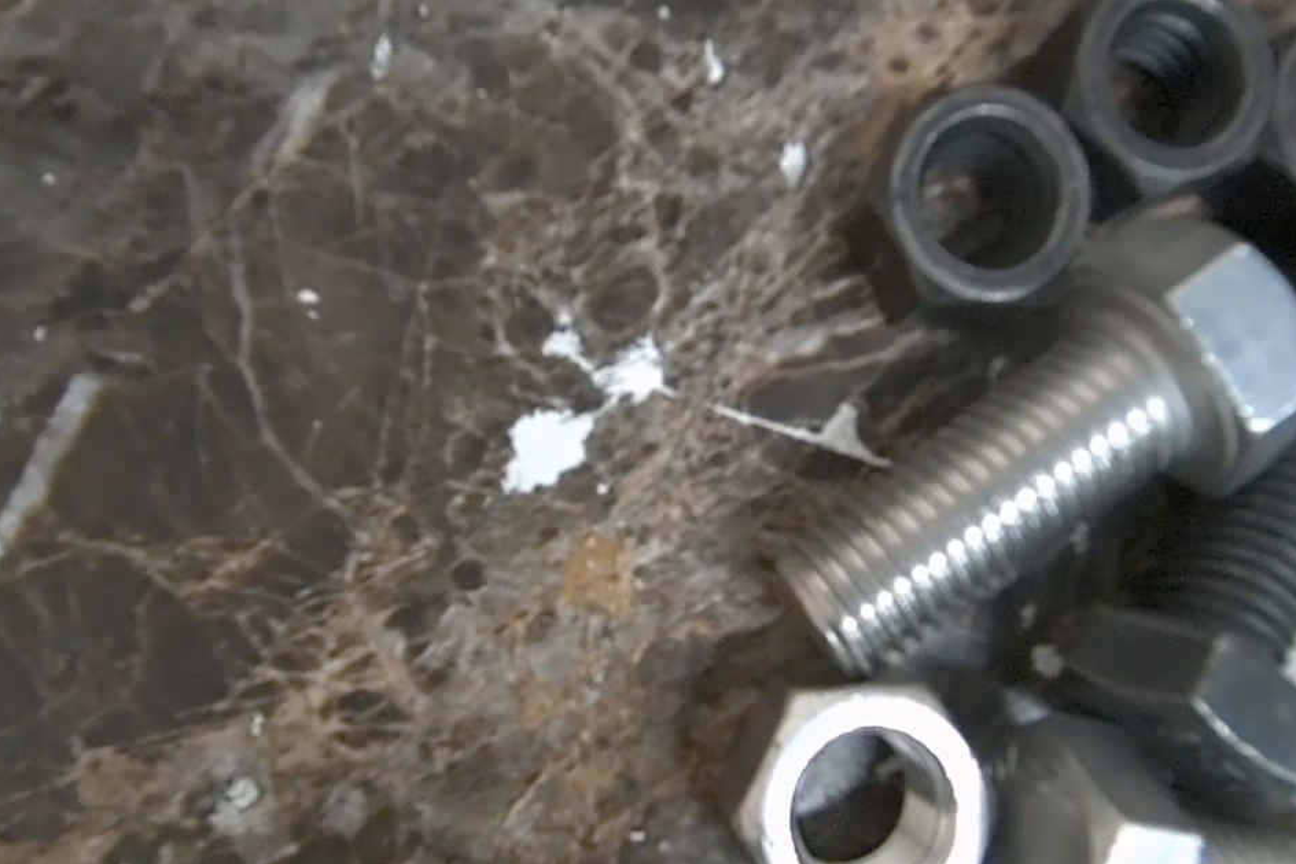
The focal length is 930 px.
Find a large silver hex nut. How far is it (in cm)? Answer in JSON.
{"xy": [864, 787], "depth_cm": 10.2}
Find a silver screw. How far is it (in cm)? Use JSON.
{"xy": [1174, 382], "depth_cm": 8.5}
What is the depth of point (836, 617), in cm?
8.8
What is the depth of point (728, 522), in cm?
10.2
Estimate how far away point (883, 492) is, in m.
0.091
